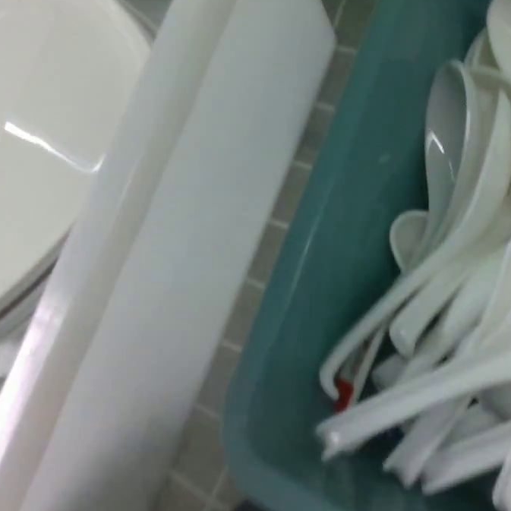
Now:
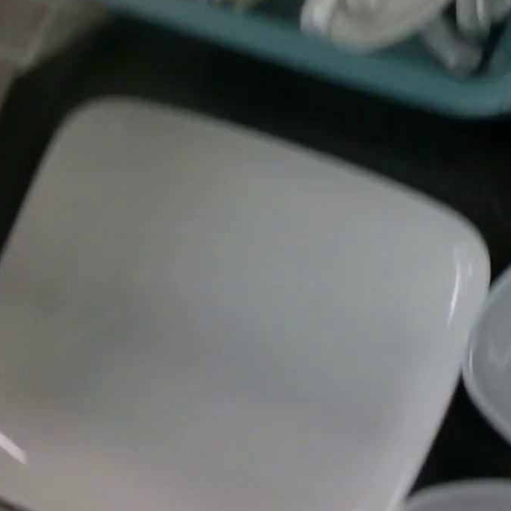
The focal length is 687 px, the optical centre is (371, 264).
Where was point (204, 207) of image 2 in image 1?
out of view
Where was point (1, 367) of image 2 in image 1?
out of view
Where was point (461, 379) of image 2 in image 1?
out of view
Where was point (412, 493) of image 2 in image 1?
out of view
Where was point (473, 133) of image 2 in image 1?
out of view
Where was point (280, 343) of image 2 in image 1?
out of view
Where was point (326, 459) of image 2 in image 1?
out of view
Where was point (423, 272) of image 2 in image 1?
out of view
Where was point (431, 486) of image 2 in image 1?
out of view
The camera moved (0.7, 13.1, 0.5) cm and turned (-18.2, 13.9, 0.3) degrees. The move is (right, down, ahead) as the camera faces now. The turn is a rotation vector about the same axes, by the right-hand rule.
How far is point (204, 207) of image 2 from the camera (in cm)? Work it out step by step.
Match in image 1: out of view, so can't triangulate
Estimated depth ≈ 34.9 cm
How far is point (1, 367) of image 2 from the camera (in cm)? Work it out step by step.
Match in image 1: out of view, so can't triangulate
Estimated depth ≈ 35.8 cm
